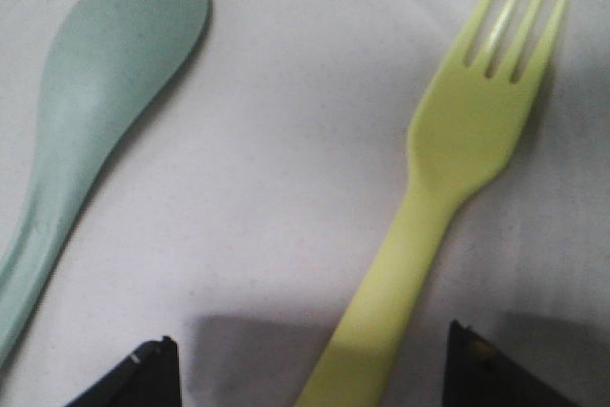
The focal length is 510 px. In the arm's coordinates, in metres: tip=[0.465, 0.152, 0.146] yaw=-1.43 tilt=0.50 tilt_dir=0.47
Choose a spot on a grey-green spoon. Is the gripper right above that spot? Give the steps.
Grey-green spoon: pixel (115, 52)
Spot straight below the gripper: (318, 368)
Error right in the image ≈ -0.048 m
Error up in the image ≈ 0.081 m
Image right, in the arm's axes = (cos(yaw), sin(yaw)) = (cos(-1.43), sin(-1.43)) = (0.140, -0.990)
Image up, in the arm's axes = (-sin(yaw), cos(yaw)) = (0.990, 0.140)
Move = error right × image right + error up × image up = -0.048 × (0.140, -0.990) + 0.081 × (0.990, 0.140) = (0.073, 0.059) m
Target = tip + move = (0.465, 0.152) + (0.073, 0.059) = (0.538, 0.211) m
Distance to move = √(0.073² + 0.059²) = 0.094 m
Lined up (within 0.02 m)? 0.094 ≥ 0.02, so no
